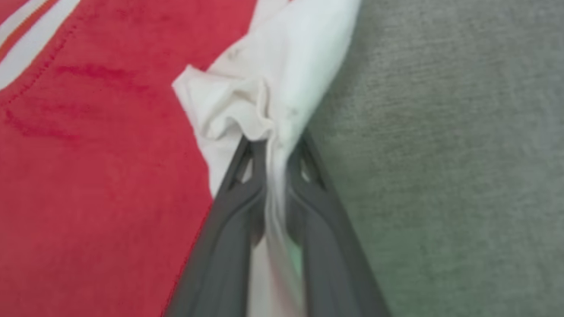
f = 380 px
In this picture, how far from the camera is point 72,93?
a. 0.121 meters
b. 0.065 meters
a
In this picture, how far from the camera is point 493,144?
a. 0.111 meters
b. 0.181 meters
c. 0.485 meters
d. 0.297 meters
a
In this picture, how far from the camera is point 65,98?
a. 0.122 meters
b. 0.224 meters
a
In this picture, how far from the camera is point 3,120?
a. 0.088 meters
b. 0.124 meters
b
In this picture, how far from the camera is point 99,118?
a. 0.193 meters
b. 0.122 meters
b
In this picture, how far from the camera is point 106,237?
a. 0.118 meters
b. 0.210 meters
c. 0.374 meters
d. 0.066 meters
a
